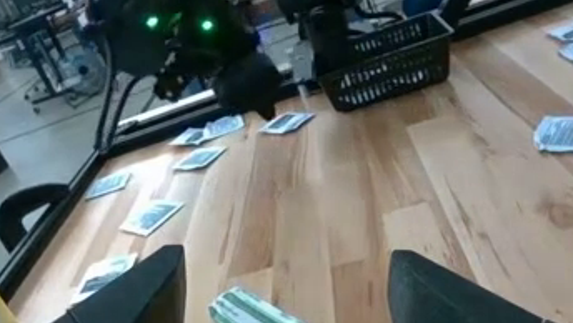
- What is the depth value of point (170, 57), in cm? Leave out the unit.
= 49.6
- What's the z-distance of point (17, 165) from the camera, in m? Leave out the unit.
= 3.499
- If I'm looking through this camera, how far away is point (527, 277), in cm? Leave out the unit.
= 32.6
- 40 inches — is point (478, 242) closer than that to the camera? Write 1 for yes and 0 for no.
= 1
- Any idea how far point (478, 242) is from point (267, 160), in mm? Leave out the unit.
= 292
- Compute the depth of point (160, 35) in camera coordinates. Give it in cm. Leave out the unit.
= 45.3
